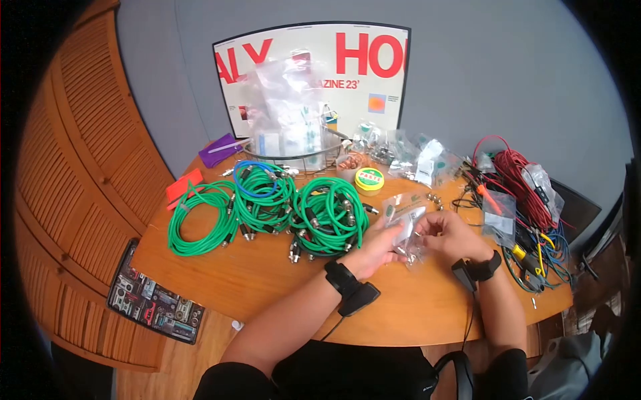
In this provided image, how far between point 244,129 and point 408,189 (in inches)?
23.43

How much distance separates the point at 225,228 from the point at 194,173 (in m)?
0.305

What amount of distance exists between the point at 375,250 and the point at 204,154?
678 mm

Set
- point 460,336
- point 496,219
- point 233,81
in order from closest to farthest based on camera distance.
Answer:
point 460,336
point 496,219
point 233,81

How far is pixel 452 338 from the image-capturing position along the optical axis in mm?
279

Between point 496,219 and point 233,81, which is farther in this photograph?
point 233,81

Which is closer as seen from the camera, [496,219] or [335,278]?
[335,278]

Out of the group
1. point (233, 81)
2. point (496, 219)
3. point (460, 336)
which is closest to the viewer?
point (460, 336)

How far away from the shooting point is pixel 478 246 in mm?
274

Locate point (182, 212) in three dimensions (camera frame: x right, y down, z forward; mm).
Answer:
(-407, 7, 467)

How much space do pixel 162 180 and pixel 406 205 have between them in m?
1.220

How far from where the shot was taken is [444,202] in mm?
482

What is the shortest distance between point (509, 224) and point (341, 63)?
65.1 centimetres

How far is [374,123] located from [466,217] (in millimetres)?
398

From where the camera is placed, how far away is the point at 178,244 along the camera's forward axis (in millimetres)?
403

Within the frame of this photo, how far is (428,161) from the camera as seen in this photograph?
55.0 cm

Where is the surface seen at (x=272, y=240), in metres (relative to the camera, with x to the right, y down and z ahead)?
(-0.120, 0.068, 0.433)

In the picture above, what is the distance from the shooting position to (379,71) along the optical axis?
46.4cm

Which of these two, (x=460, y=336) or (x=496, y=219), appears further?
(x=496, y=219)

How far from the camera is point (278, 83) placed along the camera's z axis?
0.438m

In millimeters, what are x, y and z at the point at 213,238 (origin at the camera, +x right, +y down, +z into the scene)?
(-261, 65, 412)

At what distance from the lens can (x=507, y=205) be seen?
0.425 m

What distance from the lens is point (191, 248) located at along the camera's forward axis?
40.4 centimetres
